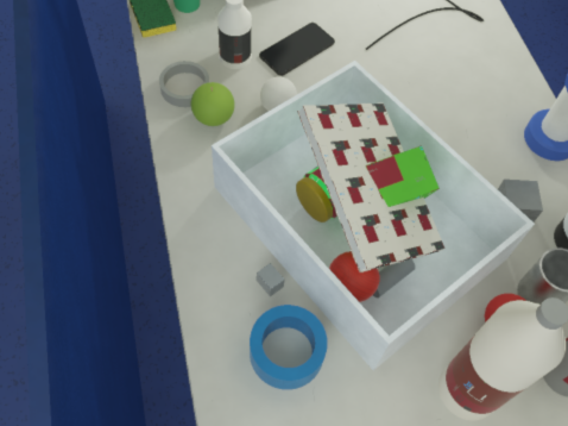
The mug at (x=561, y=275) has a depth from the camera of 102.2 cm.
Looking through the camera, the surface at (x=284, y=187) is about 111.0 cm away.
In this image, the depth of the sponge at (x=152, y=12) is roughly 127.2 cm.
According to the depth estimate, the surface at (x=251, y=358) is 93.7 cm from the camera.
